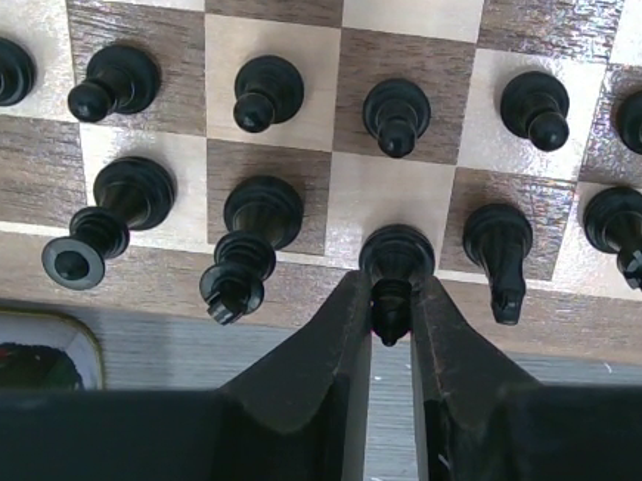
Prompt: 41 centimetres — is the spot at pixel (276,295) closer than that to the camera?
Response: yes

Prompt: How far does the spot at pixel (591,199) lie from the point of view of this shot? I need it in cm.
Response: about 15.3 centimetres

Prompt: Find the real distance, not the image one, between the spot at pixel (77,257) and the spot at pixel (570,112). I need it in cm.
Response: about 11.2 centimetres

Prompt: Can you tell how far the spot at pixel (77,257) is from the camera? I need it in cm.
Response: about 13.3 centimetres

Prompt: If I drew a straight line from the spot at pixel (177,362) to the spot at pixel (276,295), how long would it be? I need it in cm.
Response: about 6.6 centimetres

